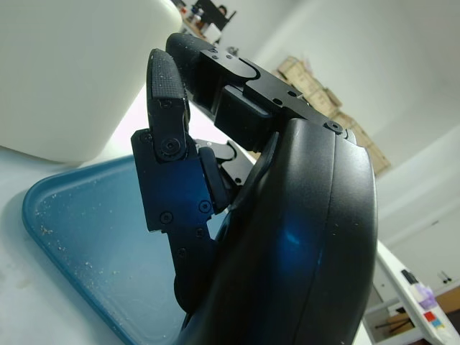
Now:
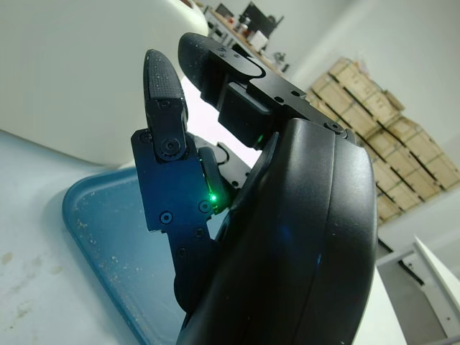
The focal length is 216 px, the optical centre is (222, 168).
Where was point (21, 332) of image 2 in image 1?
out of view
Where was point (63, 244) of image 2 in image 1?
[27, 254]
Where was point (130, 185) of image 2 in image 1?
[95, 184]
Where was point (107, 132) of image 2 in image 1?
[68, 127]
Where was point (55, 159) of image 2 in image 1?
[5, 159]
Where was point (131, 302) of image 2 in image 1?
[113, 307]
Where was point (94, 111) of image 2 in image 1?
[53, 102]
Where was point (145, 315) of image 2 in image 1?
[128, 317]
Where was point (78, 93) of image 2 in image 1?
[34, 82]
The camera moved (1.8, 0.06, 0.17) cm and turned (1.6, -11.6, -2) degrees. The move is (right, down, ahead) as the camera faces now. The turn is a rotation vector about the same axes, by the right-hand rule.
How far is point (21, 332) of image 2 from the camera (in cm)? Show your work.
Match in image 1: out of view, so can't triangulate
Depth ≈ 11.5 cm
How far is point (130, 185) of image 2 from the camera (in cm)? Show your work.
Match in image 1: (95, 184)
Lens distortion: small
Corrected for the turn = (95, 184) rotated by (-1.6, 11.6, 2) degrees = (148, 185)
Disparity in x = 148 - 130 = 18 px
Pixels from centre = 148 - 222 = -74 px
Depth = (focal length · move right - pixels from centre · move ahead) / disparity = (216 · 1.8 - (-74) · 0.17) / 18 = (388.8 - (-12.58)) / 18 = 401.38 / 18 = 22.3 cm
